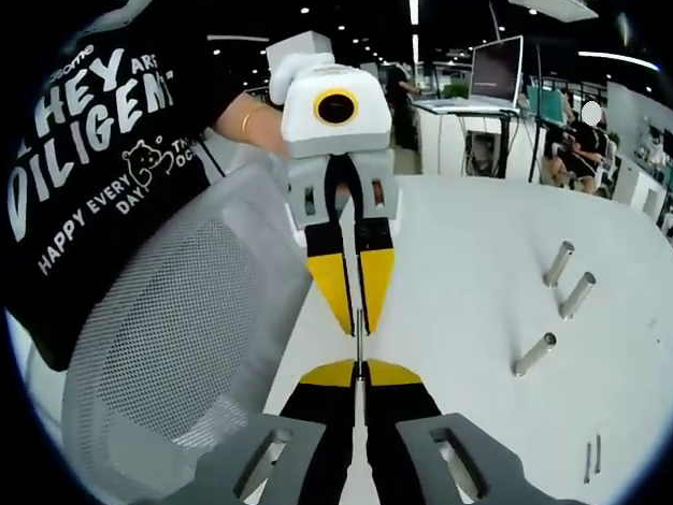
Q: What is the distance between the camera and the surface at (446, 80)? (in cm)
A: 260.7 cm
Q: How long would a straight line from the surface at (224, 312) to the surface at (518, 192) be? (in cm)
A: 58.7 cm
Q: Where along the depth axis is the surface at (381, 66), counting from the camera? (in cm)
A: 295.6 cm
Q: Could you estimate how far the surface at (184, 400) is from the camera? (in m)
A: 0.168 m
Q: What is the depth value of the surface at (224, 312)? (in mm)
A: 235 mm
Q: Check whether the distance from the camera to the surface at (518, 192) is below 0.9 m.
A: Yes
